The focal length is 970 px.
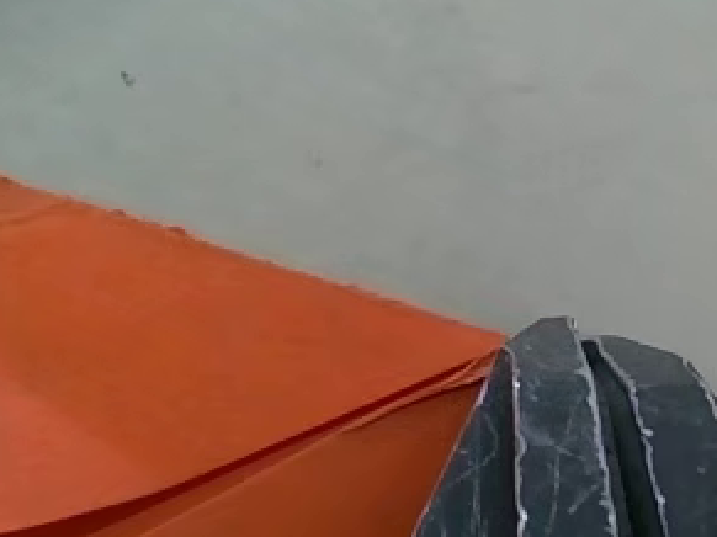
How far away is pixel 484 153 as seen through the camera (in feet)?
0.402

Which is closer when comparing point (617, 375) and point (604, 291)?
point (617, 375)

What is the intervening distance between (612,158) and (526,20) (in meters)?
0.025

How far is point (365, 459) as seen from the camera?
0.098 meters

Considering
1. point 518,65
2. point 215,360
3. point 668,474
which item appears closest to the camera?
point 668,474

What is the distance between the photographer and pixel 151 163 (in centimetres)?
12.3

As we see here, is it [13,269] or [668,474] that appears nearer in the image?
[668,474]

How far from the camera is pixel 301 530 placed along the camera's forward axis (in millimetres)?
94

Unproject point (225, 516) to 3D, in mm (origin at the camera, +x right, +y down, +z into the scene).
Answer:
(-12, 23, 94)

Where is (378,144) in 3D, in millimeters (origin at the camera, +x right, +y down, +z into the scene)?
(3, -16, 124)

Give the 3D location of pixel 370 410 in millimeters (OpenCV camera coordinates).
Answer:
(1, 14, 100)

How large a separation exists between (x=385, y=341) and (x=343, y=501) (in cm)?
1.8

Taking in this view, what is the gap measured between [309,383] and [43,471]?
2.6 centimetres

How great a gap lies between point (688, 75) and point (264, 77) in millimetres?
59

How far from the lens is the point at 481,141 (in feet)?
0.405

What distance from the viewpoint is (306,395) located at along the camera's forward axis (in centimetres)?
10.1

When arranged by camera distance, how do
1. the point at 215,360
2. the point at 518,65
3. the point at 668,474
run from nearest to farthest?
the point at 668,474, the point at 215,360, the point at 518,65

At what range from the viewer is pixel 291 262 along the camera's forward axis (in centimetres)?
10.9

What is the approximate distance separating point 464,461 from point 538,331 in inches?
1.00

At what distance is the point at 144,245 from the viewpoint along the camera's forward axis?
0.358 ft

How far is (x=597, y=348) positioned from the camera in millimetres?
95

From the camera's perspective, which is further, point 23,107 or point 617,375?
point 23,107

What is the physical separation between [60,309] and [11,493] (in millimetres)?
20
